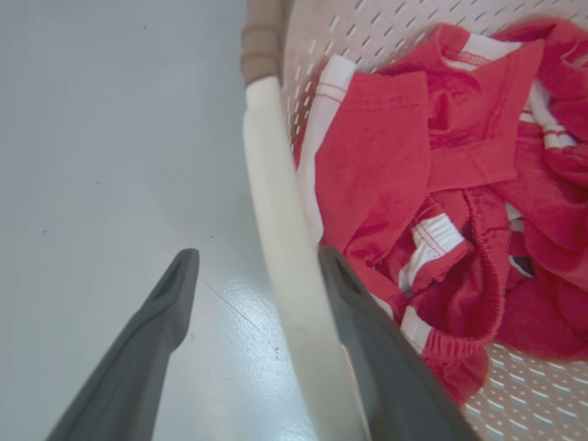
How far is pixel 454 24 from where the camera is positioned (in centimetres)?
16.4

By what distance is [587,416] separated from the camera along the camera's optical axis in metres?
0.141

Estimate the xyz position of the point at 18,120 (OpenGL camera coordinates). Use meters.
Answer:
(-0.183, 0.067, -0.179)

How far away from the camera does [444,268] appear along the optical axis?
169 millimetres

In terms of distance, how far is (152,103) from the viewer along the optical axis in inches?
7.50

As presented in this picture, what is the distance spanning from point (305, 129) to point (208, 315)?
0.135m

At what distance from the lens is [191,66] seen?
193 millimetres

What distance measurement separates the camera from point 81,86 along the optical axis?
184mm

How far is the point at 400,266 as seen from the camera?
0.181 metres

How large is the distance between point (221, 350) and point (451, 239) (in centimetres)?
15.8

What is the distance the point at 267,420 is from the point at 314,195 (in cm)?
16.3

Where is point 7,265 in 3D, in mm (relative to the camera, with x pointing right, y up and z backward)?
(-193, -30, -177)

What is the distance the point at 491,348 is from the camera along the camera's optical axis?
191 mm

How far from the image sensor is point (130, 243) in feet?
0.619

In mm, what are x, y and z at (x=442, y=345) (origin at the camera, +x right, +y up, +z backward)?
(75, -64, -156)

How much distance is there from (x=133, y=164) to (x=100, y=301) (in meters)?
0.095

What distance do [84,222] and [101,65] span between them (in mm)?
105

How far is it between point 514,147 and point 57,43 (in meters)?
0.288
